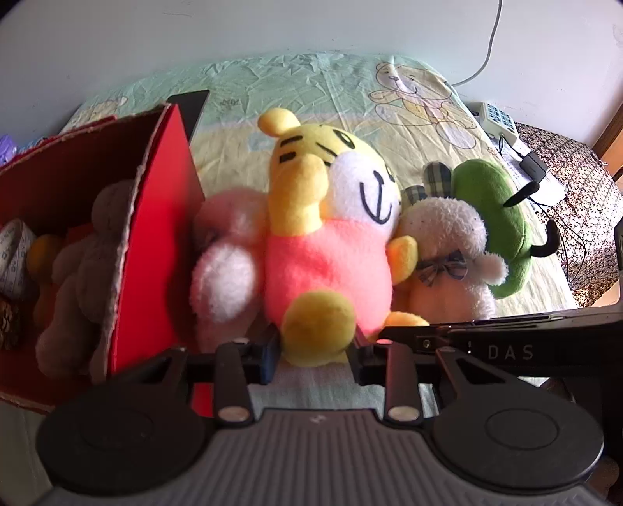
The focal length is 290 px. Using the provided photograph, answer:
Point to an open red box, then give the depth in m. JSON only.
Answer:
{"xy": [156, 241], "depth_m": 0.135}

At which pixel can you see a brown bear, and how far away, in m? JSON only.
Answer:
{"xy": [86, 265], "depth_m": 0.140}

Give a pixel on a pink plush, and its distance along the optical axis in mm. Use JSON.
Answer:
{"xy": [226, 253], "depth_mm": 151}

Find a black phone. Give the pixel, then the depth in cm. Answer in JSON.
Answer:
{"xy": [191, 105], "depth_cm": 35.1}

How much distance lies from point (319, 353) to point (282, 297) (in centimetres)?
3.8

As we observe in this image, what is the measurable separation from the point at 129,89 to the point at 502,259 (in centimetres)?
65.1

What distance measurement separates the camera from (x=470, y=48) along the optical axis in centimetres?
46.6

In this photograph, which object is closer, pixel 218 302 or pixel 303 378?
pixel 218 302

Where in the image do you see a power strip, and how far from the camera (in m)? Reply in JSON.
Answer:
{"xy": [498, 121], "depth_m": 0.536}

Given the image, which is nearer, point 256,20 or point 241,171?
point 241,171

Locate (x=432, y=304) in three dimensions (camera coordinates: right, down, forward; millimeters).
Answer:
(83, 33, 203)

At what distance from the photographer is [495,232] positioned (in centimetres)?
20.4

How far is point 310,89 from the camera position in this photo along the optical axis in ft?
1.292

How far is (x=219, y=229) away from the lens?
0.174 metres

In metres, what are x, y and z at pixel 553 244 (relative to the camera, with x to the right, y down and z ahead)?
(0.183, -0.012, 0.174)

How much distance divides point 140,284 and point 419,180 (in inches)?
11.58

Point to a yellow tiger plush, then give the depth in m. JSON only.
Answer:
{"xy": [327, 265], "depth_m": 0.157}

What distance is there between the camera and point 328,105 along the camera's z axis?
37.3 centimetres

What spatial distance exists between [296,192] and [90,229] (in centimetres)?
20.1

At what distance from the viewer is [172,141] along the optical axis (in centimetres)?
15.9

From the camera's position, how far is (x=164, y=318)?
0.137m

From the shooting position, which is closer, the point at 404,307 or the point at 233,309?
the point at 233,309

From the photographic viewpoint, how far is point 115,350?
83 millimetres
